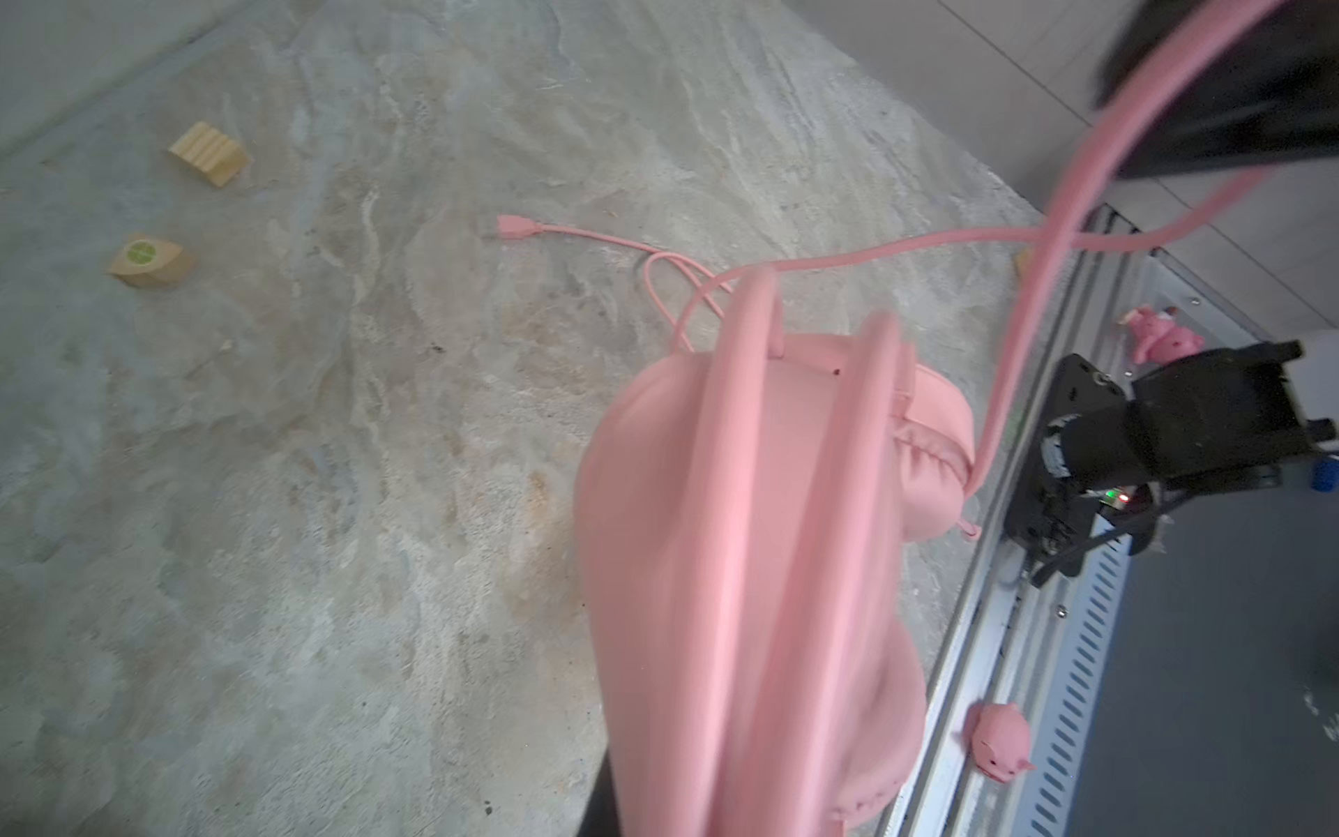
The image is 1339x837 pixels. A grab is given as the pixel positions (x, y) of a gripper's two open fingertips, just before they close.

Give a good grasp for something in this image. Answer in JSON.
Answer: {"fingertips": [[962, 787], [1012, 680]]}

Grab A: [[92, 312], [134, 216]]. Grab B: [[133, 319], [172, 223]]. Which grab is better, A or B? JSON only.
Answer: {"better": "B", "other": "slips"}

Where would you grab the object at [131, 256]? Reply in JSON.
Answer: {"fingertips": [[116, 304], [200, 241]]}

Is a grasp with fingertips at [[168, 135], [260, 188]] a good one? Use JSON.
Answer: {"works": true}

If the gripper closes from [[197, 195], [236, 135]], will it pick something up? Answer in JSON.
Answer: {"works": true}

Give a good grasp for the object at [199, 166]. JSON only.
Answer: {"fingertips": [[177, 131], [251, 191]]}

